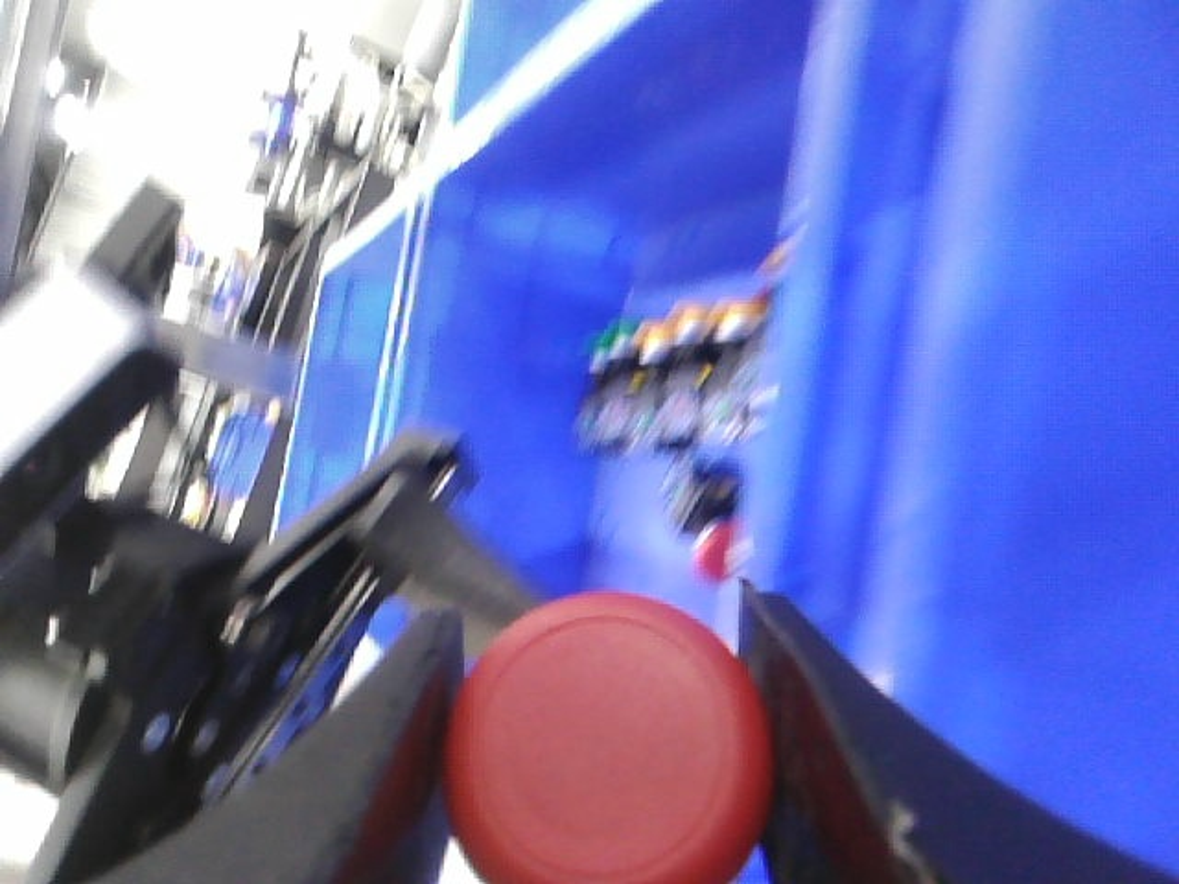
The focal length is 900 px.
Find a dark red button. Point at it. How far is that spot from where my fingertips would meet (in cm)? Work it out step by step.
Where the fingertips would meet: pixel (602, 668), depth: about 11.7 cm
Dark red button: pixel (608, 746), depth: about 9.3 cm
Forward = object depth - fingertip depth = 9.3 - 11.7 = -2.4 cm
Right of the fingertips: about 0.0 cm
Down from the fingertips: about 0.1 cm
Straight-line distance = sqrt(forward^2 + right^2 + down^2) = sqrt((-2.4)^2 + 0.0^2 + 0.1^2) = 2.4 cm
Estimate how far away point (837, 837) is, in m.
0.078
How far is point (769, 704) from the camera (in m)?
0.099
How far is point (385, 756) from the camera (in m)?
0.080
